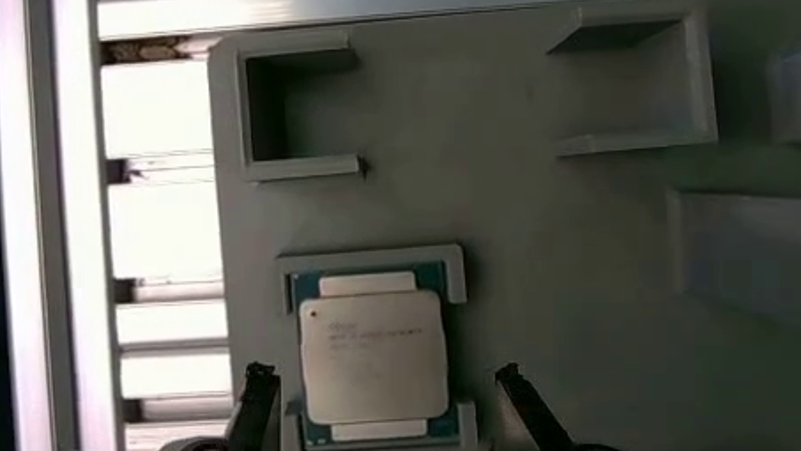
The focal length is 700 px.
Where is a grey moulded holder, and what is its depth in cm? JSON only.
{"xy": [640, 66], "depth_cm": 21.6}
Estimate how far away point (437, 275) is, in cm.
21.0
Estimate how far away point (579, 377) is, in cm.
22.0
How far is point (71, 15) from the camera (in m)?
0.23
